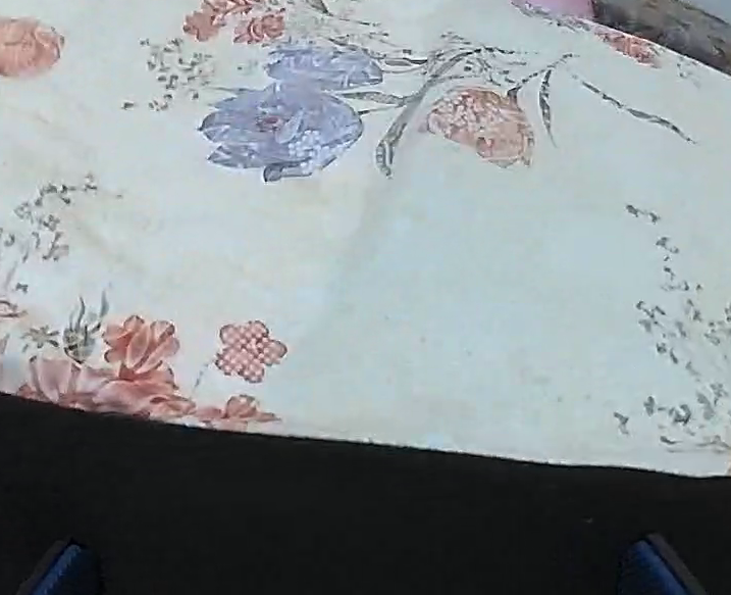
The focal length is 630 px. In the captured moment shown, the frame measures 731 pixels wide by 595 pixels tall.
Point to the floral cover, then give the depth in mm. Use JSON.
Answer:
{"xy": [414, 189], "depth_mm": 205}

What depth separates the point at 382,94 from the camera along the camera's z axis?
25.1 cm

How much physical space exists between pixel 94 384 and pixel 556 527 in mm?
105

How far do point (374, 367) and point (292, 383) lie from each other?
2.1 cm

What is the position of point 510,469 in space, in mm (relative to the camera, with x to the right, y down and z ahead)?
(27, 31, 111)

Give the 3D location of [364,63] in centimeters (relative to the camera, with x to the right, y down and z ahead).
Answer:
(0.0, -10.5, 27.0)

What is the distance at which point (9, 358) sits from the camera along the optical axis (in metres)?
0.14

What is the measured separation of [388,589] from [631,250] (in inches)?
5.84

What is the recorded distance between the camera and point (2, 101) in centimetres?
21.5

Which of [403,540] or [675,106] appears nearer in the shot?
[403,540]

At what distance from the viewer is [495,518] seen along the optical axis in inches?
4.09

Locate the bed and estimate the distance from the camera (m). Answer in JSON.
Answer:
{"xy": [362, 231], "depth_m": 0.188}

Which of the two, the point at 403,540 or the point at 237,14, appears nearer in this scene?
the point at 403,540

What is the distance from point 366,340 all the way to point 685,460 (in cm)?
8.8

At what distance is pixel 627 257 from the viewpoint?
0.20 metres

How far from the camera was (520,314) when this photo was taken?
0.560 ft

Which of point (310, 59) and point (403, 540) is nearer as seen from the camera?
point (403, 540)

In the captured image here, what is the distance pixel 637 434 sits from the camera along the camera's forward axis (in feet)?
0.48

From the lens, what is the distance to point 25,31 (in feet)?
0.83
